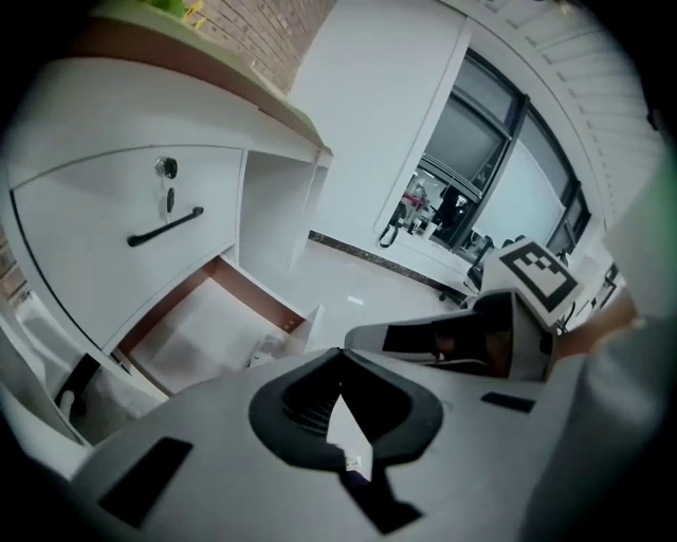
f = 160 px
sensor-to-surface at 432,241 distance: 1.6m
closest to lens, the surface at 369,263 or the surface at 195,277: the surface at 195,277
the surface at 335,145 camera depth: 1.0m
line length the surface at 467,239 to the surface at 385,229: 1.2m
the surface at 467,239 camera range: 1.7m
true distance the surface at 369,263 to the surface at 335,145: 1.1m
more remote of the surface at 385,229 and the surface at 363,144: the surface at 385,229
